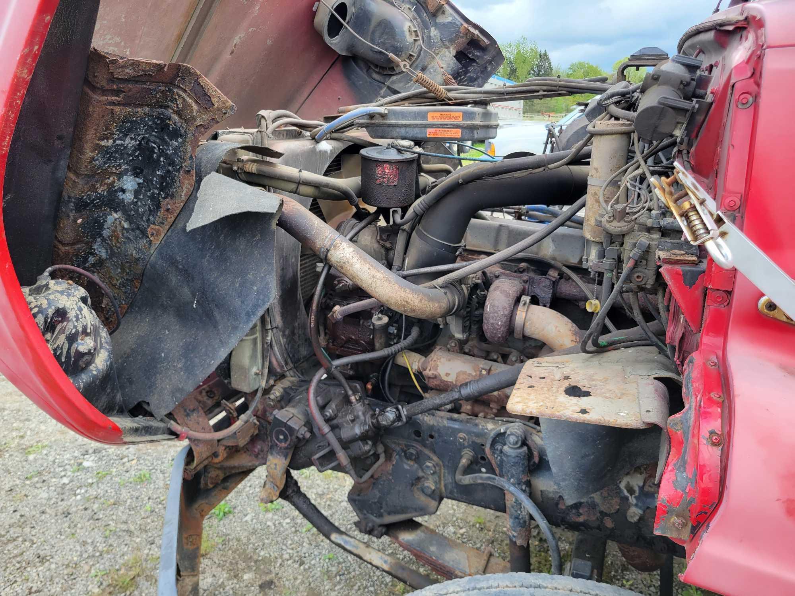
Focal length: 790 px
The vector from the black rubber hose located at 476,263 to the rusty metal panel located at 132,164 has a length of 0.9 m.
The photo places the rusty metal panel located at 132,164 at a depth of 1.9 m.
